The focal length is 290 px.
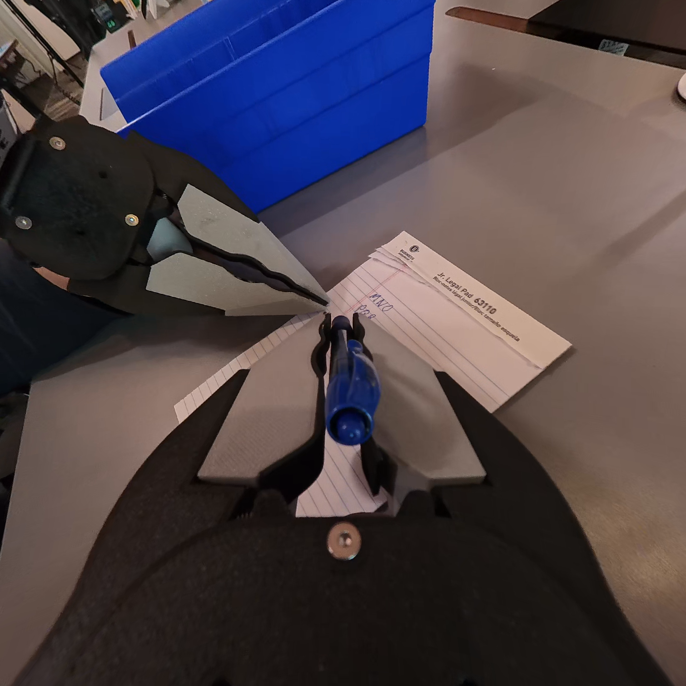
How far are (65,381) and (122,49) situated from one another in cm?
121.9

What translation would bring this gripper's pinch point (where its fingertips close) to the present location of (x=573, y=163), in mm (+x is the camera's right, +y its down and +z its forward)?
(160, -110, 47)

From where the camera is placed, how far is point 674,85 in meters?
0.20

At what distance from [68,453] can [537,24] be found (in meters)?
0.57

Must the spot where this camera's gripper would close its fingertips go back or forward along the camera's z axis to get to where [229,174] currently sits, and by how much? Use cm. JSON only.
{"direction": "forward", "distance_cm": 8.7}

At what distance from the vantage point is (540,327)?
0.510 feet

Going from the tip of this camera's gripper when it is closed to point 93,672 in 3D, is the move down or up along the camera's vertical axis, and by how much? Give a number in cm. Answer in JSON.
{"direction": "down", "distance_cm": 5.7}

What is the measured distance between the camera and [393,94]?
0.23m

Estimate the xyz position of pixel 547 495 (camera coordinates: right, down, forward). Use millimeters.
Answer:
(43, 32, 61)

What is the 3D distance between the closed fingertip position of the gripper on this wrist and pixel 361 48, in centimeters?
19.9

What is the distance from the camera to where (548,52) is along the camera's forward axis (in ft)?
0.86

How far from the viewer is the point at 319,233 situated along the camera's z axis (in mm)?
243

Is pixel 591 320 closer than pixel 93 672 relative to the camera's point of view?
No

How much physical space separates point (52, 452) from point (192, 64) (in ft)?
1.32

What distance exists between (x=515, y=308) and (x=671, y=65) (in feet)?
0.82

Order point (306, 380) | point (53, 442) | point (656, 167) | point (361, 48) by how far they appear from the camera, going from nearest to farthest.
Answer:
1. point (306, 380)
2. point (656, 167)
3. point (361, 48)
4. point (53, 442)

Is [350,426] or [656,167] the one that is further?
[656,167]

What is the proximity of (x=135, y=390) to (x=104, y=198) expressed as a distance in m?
0.14

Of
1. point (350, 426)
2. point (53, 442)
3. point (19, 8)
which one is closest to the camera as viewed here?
point (350, 426)

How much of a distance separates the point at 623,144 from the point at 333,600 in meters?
0.30

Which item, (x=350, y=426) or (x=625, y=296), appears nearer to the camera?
(x=350, y=426)

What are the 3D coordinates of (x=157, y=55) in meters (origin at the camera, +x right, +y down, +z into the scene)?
(-0.196, -0.304, 0.304)

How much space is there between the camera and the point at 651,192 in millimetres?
173

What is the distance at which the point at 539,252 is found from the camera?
6.95 inches

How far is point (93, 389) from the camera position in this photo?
0.24 meters

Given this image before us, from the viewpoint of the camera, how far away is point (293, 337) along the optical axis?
112 millimetres

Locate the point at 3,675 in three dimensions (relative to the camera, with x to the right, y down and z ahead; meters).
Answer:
(-0.183, 0.179, 0.155)
